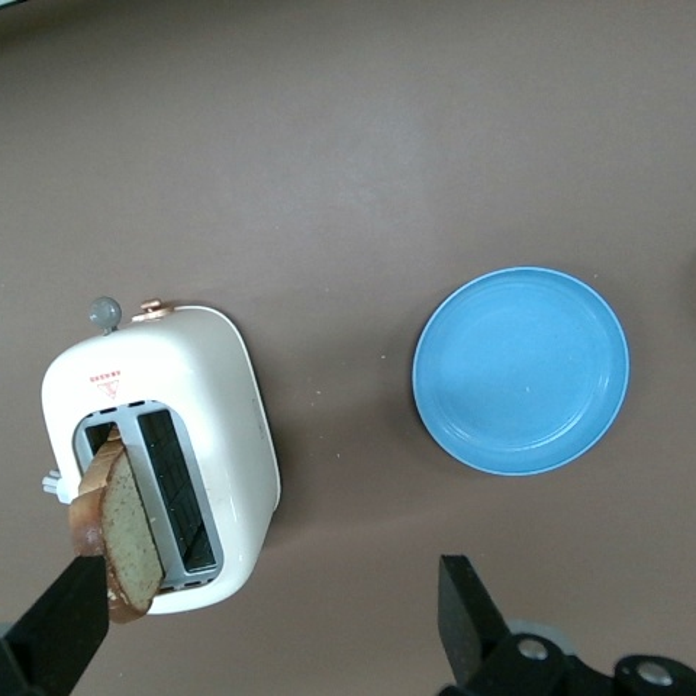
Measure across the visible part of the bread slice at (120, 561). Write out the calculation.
Physical span ≈ 10.5 cm
Opposite edges: (90, 466), (138, 617)
Span in the image = sqrt((138 - 90)^2 + (617 - 466)^2) = 158 px
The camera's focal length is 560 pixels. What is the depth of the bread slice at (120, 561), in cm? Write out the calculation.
Depth = focal length * physical span / span in the image = 560 * 10.5 / 158 = 37.2 cm
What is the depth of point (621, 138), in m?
0.500
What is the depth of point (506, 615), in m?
0.592
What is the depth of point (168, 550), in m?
0.426
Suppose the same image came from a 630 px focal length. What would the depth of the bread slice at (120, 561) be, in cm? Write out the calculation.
Depth = focal length * physical span / span in the image = 630 * 10.5 / 158 = 41.9 cm
